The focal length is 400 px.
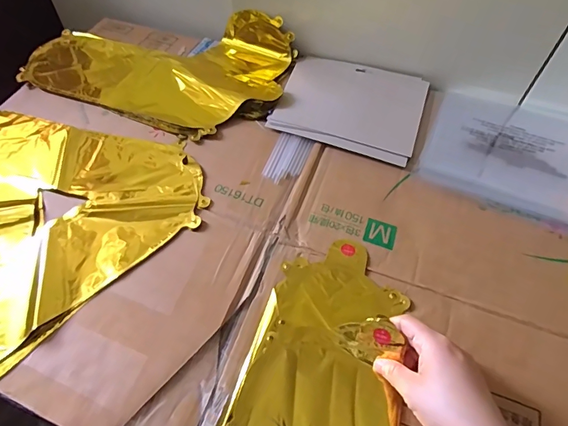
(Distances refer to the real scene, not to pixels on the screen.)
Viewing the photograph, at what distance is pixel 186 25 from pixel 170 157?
3.123 feet

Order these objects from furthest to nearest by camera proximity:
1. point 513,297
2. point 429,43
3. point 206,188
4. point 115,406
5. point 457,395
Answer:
point 429,43 > point 206,188 > point 513,297 > point 115,406 > point 457,395

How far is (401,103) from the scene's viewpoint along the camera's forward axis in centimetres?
59.1

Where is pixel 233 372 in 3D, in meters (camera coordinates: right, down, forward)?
(-0.049, 0.148, 0.384)

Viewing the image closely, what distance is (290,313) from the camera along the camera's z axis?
40.8 centimetres

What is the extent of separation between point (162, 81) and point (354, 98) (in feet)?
0.957

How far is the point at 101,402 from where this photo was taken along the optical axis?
0.364 meters

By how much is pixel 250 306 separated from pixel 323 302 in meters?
0.074

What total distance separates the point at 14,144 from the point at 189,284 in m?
0.335

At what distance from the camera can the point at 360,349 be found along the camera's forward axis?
393 millimetres

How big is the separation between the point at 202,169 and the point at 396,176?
0.247 meters

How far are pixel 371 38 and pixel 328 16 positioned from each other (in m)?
0.086

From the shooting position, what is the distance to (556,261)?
459 millimetres

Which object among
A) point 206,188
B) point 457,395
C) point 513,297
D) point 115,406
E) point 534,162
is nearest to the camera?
point 457,395

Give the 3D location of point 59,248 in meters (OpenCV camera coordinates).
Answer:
(-0.252, 0.039, 0.435)

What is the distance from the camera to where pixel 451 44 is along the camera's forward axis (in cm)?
67.0

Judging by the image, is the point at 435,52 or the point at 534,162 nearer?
the point at 534,162

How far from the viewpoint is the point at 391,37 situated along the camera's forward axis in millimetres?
667

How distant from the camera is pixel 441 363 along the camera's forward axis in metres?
0.328

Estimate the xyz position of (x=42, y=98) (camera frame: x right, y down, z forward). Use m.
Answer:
(-0.378, -0.178, 0.587)

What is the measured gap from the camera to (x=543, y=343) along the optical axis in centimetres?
40.8

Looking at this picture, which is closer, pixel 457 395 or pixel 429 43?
pixel 457 395
